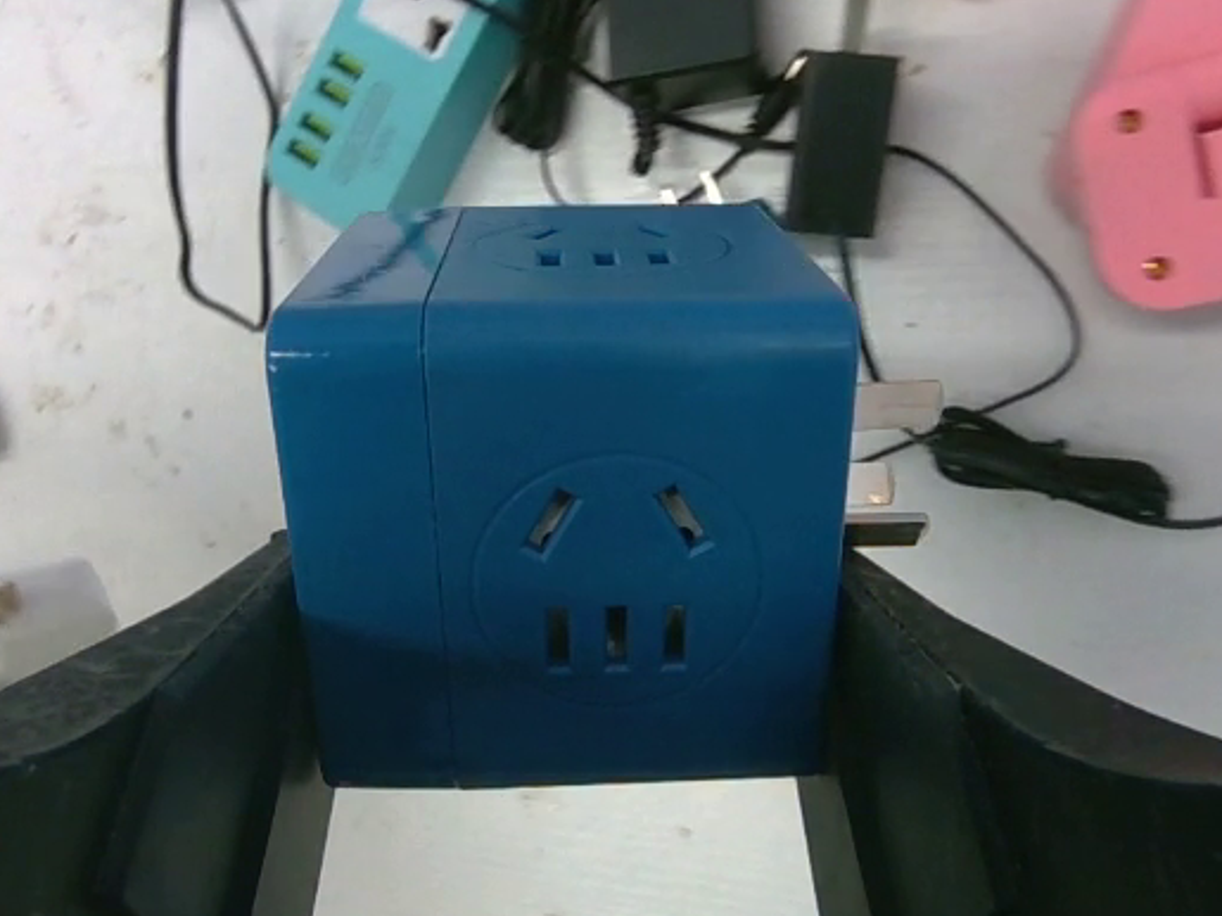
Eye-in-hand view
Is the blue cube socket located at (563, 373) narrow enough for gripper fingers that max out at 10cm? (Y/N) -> Y.
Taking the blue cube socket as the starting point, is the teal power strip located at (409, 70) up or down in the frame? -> Up.
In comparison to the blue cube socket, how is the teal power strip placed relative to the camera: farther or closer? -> Farther.
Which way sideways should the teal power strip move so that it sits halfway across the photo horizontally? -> Right.
